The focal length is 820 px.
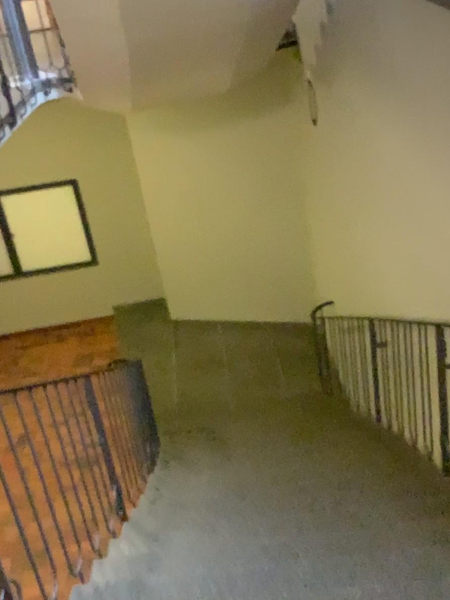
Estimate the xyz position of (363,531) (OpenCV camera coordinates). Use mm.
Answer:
(565, 944, 3318)

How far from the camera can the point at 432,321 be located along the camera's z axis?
13.8ft

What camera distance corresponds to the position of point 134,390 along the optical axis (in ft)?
16.2

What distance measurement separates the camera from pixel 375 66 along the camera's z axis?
4.16 m

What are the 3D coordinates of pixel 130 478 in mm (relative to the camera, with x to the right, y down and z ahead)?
(-480, 914, 4243)

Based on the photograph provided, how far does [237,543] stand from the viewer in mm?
3358

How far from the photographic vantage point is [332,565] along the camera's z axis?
2921mm

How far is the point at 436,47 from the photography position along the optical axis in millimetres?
3321

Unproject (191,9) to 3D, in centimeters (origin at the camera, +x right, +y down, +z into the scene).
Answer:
(-18, -159, 445)

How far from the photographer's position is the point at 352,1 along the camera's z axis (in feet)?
14.3

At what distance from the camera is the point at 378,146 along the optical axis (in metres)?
4.46

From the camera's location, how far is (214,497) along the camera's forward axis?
4.23 meters
